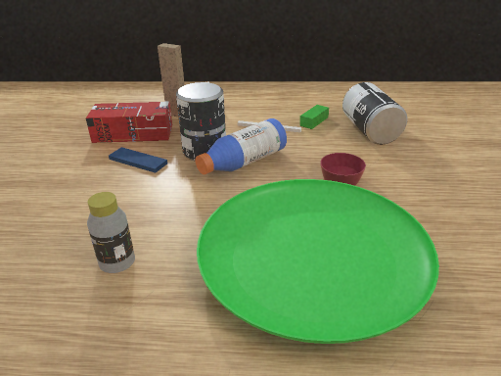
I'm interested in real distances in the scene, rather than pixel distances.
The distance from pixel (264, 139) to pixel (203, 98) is 0.114 meters.
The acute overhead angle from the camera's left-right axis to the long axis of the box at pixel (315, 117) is 53 degrees.
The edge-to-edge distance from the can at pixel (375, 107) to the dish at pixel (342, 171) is 0.079 meters.
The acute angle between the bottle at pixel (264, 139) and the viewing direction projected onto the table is 51 degrees.
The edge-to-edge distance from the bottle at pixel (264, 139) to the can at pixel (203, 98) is 0.007 meters.
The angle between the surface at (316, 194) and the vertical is 63 degrees.
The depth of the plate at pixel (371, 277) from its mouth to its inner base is 0.024 meters.
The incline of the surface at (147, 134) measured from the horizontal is 90 degrees.
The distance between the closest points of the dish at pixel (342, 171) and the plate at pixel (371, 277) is 0.019 meters.
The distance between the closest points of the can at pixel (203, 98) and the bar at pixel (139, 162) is 0.031 meters.
